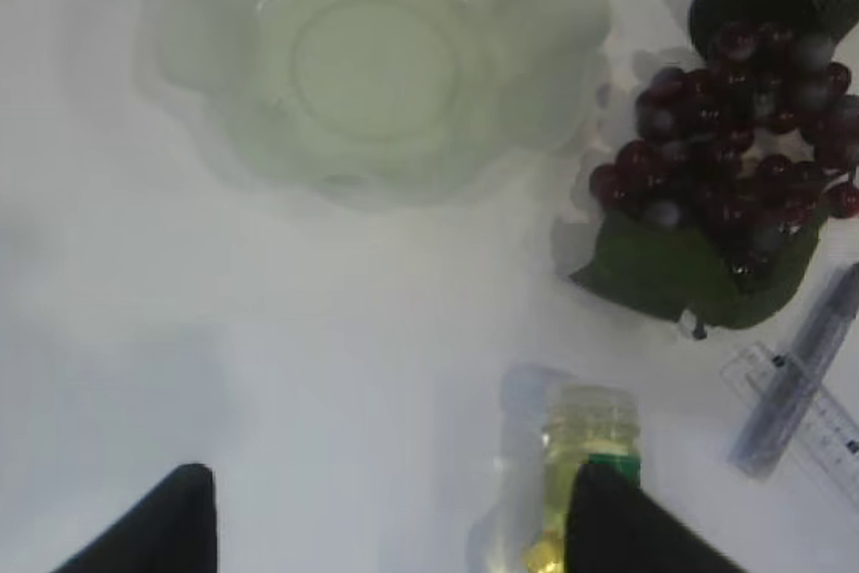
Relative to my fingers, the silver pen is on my right.
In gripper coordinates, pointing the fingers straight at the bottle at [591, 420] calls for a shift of 87 mm to the right and 87 mm down.
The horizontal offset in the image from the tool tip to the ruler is 222 mm to the right.
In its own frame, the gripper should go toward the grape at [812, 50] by 205 mm to the right and 57 mm up.
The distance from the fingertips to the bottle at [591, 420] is 224 mm.
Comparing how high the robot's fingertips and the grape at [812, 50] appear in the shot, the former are lower.
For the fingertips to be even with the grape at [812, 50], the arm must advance 294 mm.
